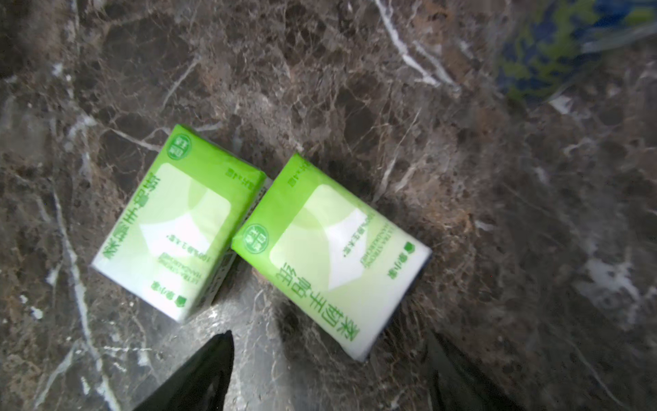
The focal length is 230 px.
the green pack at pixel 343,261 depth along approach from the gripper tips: 0.014 m.
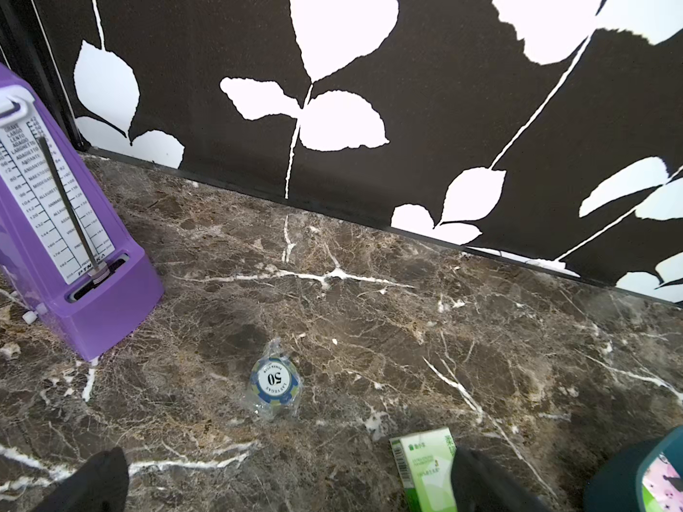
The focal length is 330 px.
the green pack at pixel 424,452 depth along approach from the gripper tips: 0.129 m.
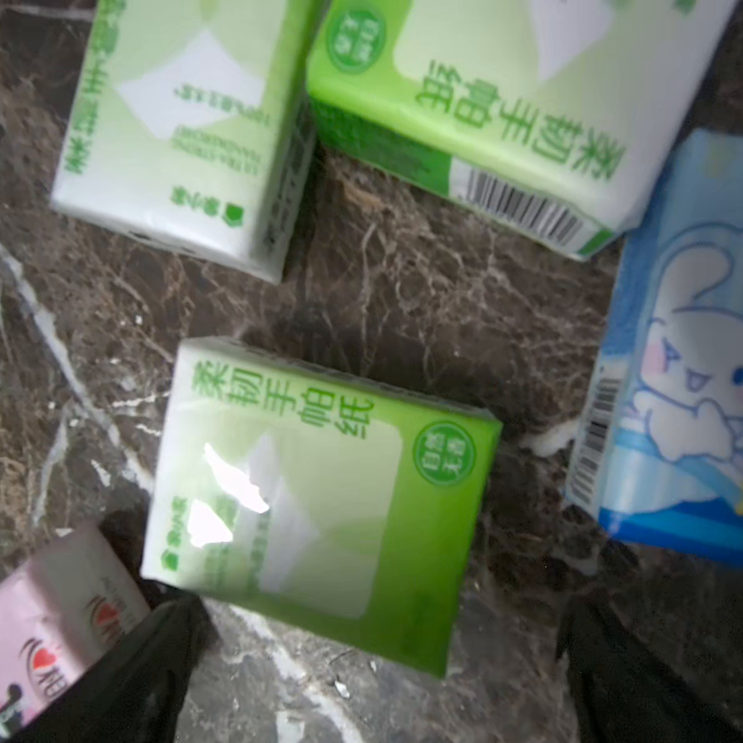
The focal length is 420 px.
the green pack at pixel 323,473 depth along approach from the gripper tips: 0.008 m.
